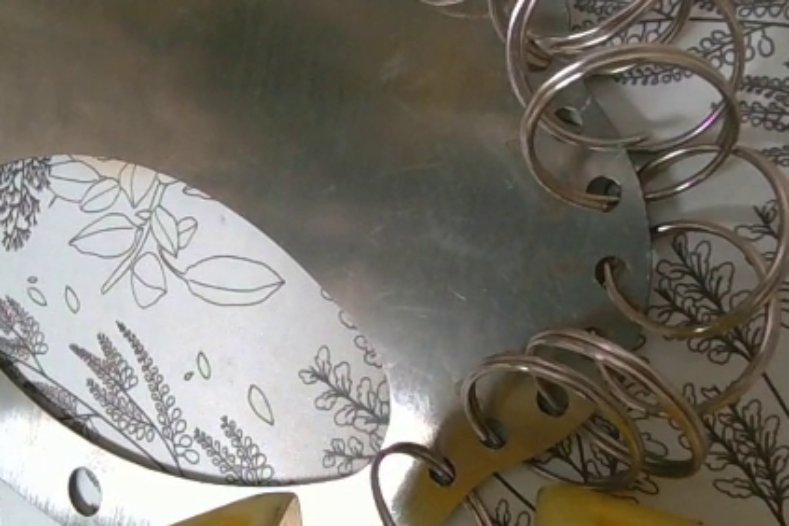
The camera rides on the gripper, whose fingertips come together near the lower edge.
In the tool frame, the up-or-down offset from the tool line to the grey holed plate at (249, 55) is 5.0 centimetres up.
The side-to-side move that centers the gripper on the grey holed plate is 2.6 centimetres left.
